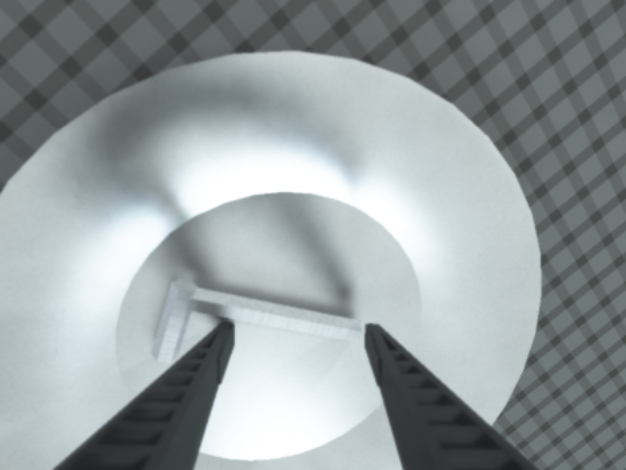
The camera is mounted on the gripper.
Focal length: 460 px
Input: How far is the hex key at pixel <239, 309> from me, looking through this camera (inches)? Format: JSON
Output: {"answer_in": 5.6}
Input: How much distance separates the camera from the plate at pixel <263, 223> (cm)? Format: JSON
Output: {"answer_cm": 14.2}
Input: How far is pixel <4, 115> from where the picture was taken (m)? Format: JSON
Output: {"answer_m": 0.118}
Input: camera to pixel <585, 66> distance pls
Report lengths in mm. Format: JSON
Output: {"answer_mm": 154}
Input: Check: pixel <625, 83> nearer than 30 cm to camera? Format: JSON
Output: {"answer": true}
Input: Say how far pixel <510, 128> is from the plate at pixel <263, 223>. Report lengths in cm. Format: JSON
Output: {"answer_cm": 8.9}
